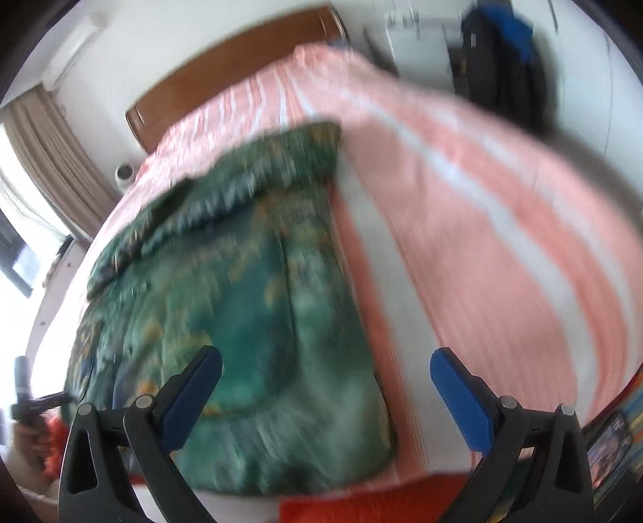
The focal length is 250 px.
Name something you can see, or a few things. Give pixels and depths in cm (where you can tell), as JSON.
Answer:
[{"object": "dark hanging bag", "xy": [502, 60]}, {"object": "jacket", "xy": [241, 301], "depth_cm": 17.6}, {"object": "wooden headboard", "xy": [241, 68]}, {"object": "folded sleeve", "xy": [241, 173], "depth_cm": 28.2}, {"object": "curtained window", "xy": [40, 161]}]

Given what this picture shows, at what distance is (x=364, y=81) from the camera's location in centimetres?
62.0

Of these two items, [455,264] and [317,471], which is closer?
[317,471]

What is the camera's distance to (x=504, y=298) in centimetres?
12.4

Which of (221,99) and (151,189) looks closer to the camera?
(151,189)

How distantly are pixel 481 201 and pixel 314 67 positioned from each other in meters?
1.552

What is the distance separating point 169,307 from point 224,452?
15.8 cm

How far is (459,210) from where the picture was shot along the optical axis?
0.600ft

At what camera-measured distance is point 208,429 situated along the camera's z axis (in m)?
0.115

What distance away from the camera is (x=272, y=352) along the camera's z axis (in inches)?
5.54

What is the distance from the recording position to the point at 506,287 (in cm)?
12.7

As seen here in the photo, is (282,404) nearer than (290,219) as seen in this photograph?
Yes

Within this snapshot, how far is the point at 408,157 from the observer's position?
26.0 cm

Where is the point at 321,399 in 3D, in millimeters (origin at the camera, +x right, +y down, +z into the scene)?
(-2, 65, 119)

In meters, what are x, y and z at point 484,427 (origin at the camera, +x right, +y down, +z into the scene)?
(0.048, 0.046, 0.053)

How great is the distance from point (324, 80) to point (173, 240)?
105.2 cm

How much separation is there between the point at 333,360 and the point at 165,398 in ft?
0.300

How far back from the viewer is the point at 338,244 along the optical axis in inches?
7.89
